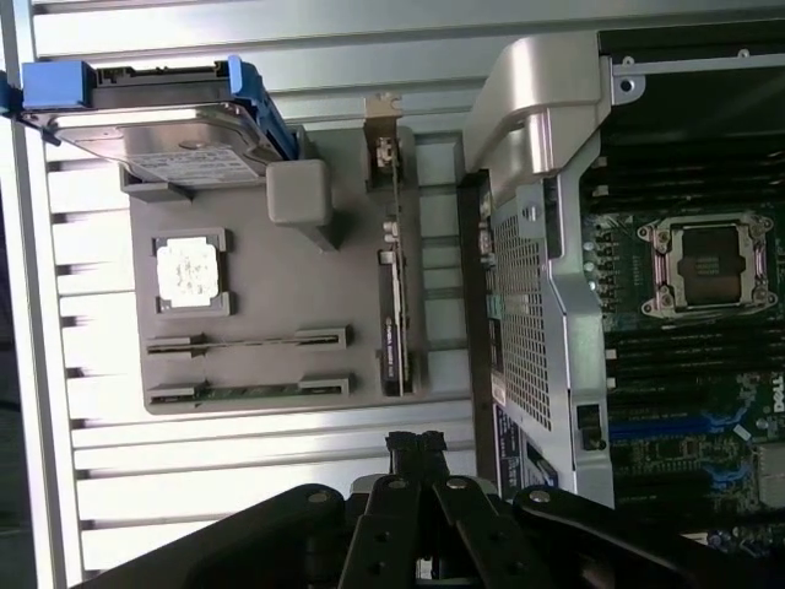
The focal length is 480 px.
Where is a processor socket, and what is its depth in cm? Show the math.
Position in the image: (707, 257)
Endpoints: (653, 269), (765, 262)
Size in pixels = √((765 - 653)² + (269 - 262)²) = 112 px
Physical size ≈ 8.4 cm
Depth = focal length × physical size / size in pixels = 480 × 8.4 / 112 = 36.0 cm
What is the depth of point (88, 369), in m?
0.38
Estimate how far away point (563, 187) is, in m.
0.22
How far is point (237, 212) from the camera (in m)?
0.36
